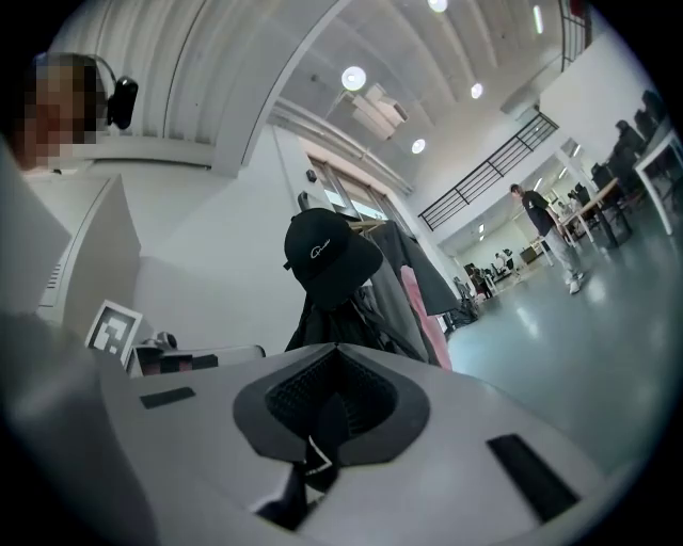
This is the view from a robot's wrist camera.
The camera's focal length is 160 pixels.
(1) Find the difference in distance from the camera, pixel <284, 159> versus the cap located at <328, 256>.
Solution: Something like 57.0 inches.
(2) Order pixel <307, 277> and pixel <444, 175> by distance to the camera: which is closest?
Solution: That's pixel <307, 277>.
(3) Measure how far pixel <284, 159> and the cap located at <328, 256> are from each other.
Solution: I'd say 81.8 inches.
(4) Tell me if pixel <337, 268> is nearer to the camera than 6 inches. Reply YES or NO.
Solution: NO.
